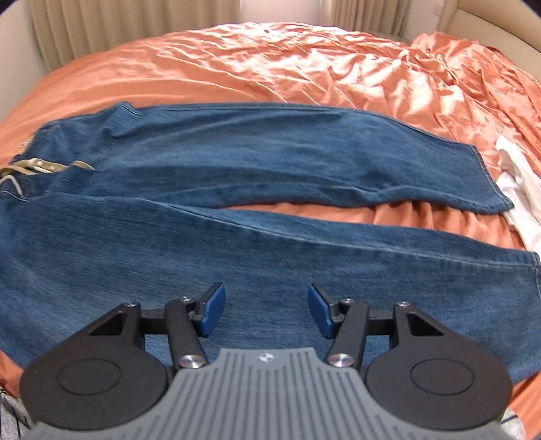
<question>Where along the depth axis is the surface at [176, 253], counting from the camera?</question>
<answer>22.4 cm</answer>
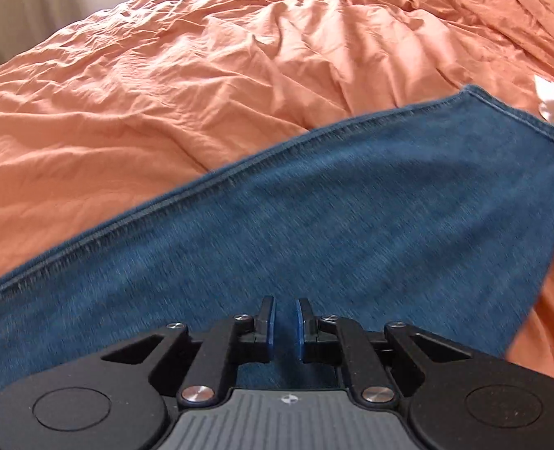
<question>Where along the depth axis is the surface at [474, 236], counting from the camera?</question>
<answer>17.7 cm</answer>
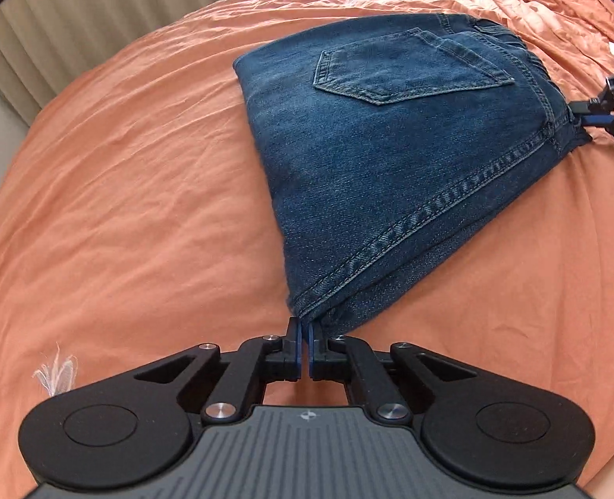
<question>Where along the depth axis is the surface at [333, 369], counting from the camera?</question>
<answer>9.8 cm</answer>
